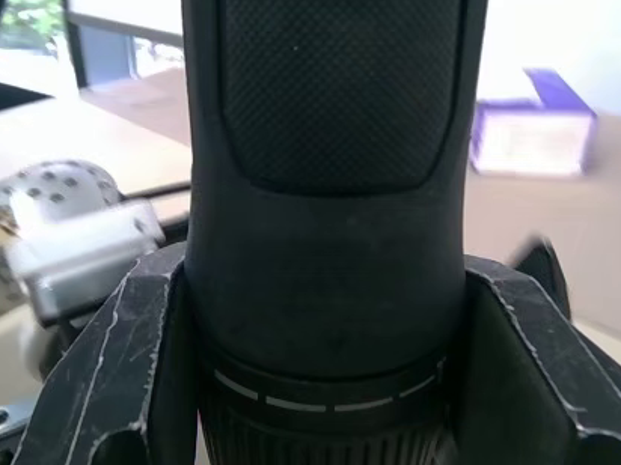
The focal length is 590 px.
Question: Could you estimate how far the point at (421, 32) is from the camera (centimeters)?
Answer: The z-distance from the camera to the point at (421, 32) is 6.0 centimetres.

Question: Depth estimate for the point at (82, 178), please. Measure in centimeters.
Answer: The distance between the camera and the point at (82, 178) comes out to 27.6 centimetres.

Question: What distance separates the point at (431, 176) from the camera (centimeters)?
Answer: The z-distance from the camera to the point at (431, 176) is 6.6 centimetres.

